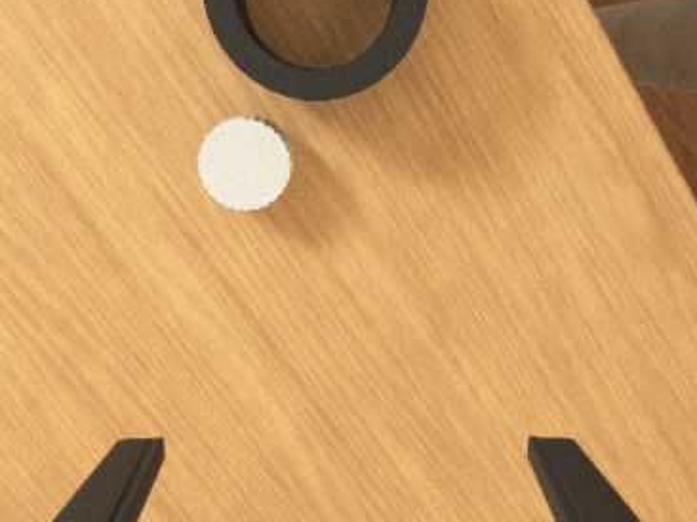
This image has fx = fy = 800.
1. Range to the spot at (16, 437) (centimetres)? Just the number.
47.3
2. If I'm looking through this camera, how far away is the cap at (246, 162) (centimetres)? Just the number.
40.8
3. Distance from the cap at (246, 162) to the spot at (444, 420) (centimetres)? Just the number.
19.2
